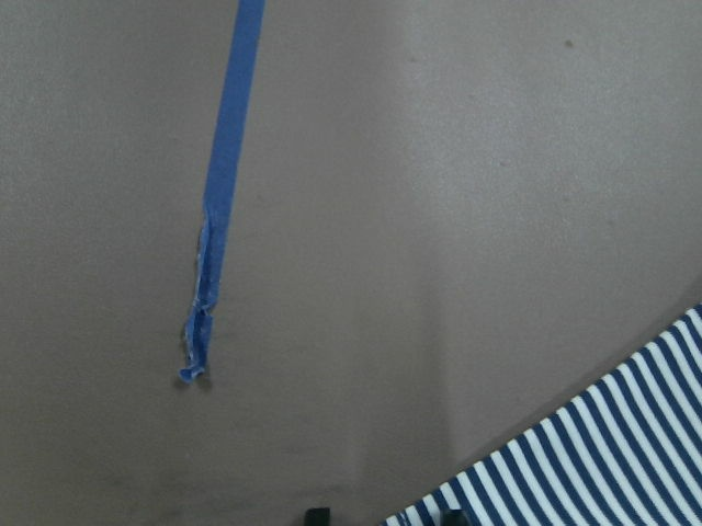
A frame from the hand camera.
[request] What depth does the camera see pixel (x=455, y=336) at?
[reply] Around 16.8 cm
[request] Judge whether pixel (x=305, y=114) lies more than 9.3 cm away from the camera. Yes or no?
[reply] Yes
[request] does pixel (x=74, y=249) sit further than 36 cm away from the lens
Yes or no?
[reply] No
[request] Depth to pixel (x=637, y=83), please.
[reply] Around 19.3 cm
[request] At what distance from the camera does pixel (x=682, y=388) appear?
[reply] Around 16.7 cm
[request] How far do you reckon pixel (x=455, y=336) is from pixel (x=74, y=249)?
[reply] Around 13.0 cm
[request] Where along the depth axis is pixel (x=472, y=342), counting from the camera?
[reply] Around 16.8 cm
[request] From pixel (x=637, y=83), how far is pixel (x=305, y=114)?
[reply] Around 12.6 cm
